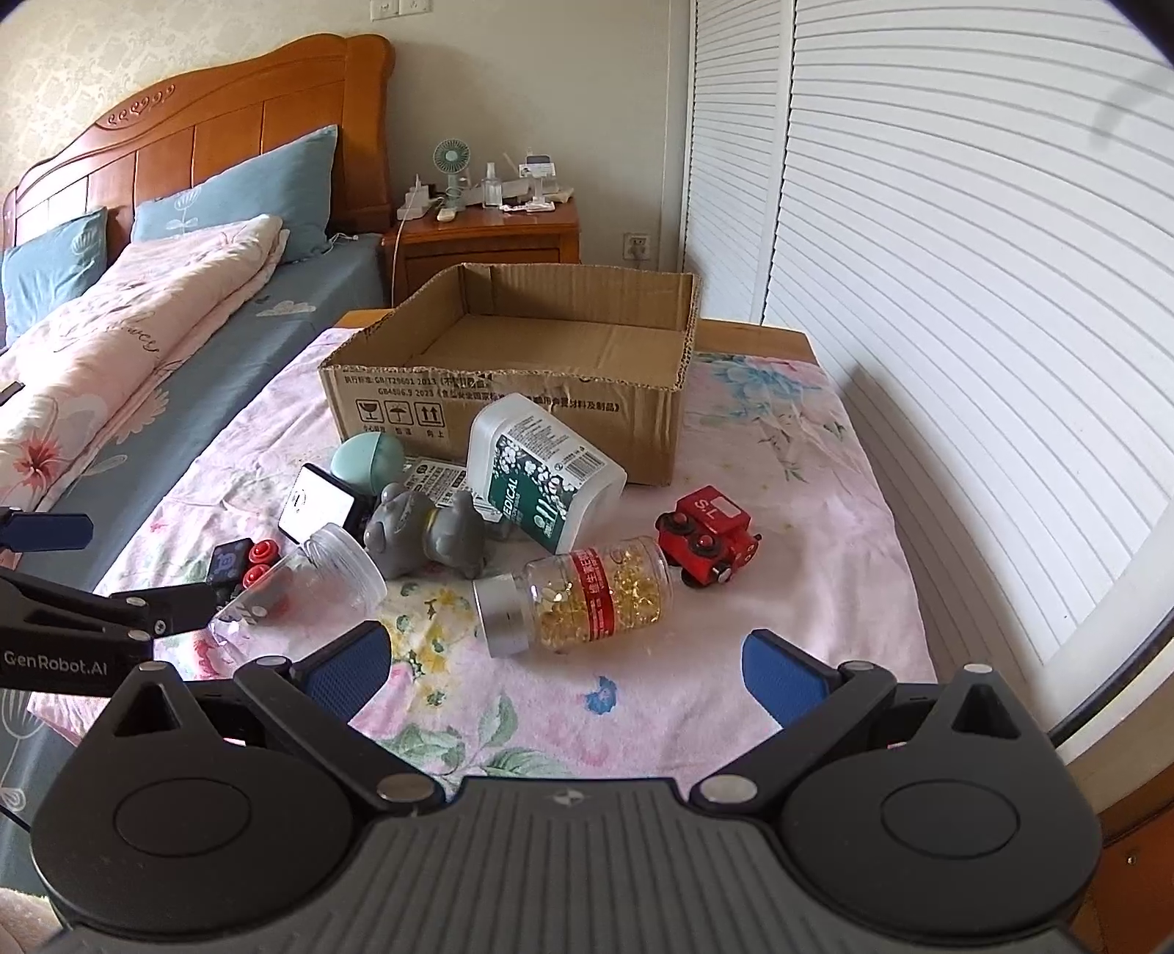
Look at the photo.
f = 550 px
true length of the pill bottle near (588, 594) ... 3.6 inches
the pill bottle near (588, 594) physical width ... 1.7 inches
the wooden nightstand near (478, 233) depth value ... 45.7 inches
